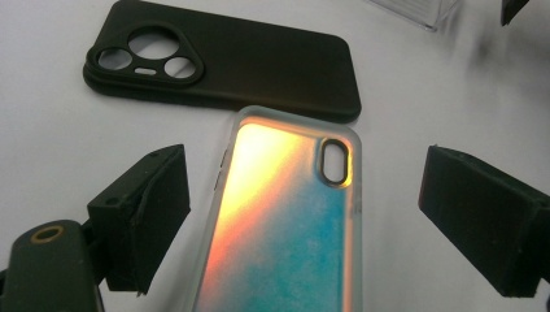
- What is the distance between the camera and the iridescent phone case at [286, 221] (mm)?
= 143
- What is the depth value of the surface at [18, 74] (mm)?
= 154
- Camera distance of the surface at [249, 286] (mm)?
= 125
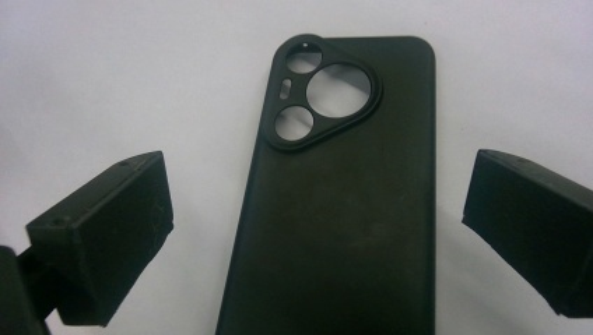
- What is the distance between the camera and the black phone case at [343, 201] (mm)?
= 120
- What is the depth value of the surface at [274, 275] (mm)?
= 115
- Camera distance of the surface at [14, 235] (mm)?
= 158
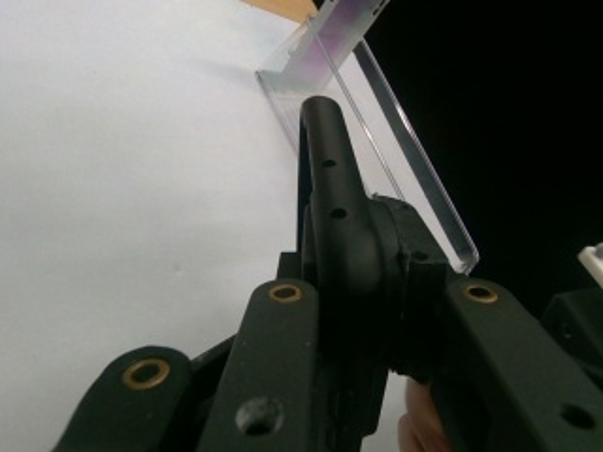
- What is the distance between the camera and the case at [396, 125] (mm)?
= 559
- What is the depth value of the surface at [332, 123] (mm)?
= 135
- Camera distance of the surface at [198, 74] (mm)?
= 325
